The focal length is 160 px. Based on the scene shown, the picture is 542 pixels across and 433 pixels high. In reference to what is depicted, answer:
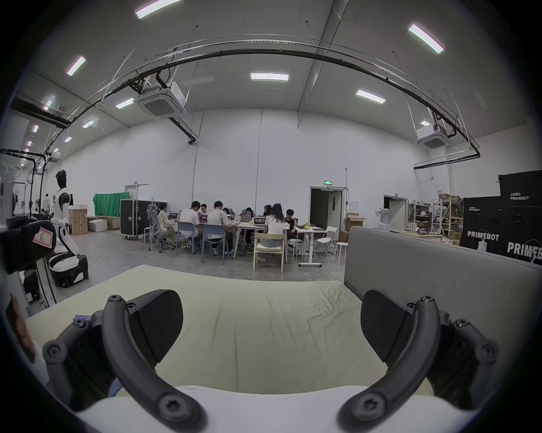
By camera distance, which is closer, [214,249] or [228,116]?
[214,249]

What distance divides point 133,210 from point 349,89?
8257 millimetres

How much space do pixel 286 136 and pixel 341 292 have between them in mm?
6278

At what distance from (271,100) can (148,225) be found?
6603 mm

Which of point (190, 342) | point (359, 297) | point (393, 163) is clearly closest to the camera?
point (190, 342)

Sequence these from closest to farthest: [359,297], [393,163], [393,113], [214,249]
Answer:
[359,297], [214,249], [393,113], [393,163]

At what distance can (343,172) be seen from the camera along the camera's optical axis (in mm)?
6196

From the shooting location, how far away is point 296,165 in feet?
19.963

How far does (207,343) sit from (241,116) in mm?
7281

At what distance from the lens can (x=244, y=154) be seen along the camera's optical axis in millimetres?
5965

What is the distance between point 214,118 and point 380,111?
716.1 centimetres

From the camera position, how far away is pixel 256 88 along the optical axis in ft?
15.046

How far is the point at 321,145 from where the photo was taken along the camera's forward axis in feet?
20.003

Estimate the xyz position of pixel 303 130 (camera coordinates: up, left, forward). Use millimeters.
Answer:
(3604, -1381, 6032)

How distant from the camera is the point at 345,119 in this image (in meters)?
6.062

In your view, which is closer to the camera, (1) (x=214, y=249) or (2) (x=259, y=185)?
(1) (x=214, y=249)

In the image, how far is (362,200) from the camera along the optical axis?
629.3 cm

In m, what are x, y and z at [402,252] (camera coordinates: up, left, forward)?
(-0.180, -0.662, 0.619)

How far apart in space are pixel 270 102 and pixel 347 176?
4.466m

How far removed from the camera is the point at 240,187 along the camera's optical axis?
6005mm

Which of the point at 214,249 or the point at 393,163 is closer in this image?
the point at 214,249

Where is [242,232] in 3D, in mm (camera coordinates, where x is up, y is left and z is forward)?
(-422, 771, 4363)

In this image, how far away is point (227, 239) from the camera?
3.474m
